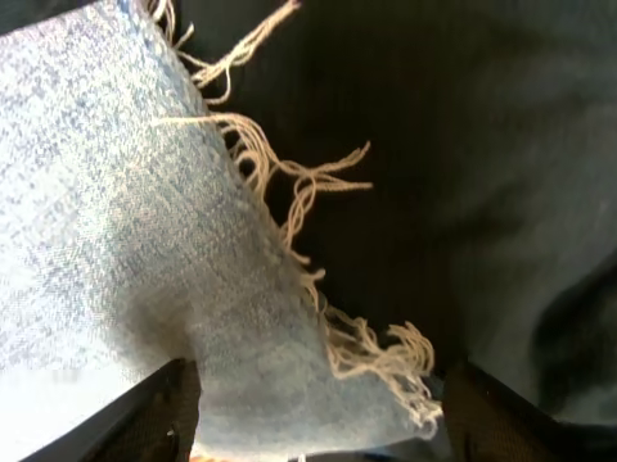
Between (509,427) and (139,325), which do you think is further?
(139,325)

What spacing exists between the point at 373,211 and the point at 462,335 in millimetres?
37

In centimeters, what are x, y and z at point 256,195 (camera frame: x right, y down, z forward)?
(-1.1, -0.8, 8.9)

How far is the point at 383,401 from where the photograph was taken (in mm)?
105

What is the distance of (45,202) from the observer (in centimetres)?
9.2

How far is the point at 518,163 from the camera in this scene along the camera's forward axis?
0.284ft

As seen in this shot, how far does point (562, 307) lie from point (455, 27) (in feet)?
0.216

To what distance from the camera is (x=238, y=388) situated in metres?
0.102

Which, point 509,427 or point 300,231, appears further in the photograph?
point 300,231

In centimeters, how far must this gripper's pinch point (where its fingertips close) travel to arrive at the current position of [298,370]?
0.7

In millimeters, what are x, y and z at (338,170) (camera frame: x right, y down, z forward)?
(6, -13, 88)

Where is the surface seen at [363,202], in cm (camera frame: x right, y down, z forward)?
(1.2, -0.6, 9.0)

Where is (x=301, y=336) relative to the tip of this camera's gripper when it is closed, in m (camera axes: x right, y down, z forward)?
(-0.004, -0.010, 0.002)

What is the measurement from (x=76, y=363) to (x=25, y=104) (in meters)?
0.062

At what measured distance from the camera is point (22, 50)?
0.271 ft

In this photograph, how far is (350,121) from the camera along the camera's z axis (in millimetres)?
85

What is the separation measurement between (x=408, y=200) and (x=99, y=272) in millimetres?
71

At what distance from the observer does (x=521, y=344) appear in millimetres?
96

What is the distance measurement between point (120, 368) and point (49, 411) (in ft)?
0.079

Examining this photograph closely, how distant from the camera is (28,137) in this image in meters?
0.087

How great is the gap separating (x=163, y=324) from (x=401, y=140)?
0.069 m

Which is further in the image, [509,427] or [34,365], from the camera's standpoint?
[34,365]

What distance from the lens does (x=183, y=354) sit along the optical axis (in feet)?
0.332

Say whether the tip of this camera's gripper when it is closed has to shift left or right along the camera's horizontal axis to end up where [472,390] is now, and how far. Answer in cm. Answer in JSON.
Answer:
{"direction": "right", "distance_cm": 2.9}

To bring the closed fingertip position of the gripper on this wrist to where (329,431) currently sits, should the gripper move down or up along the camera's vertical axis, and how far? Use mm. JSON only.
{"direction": "down", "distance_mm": 18}
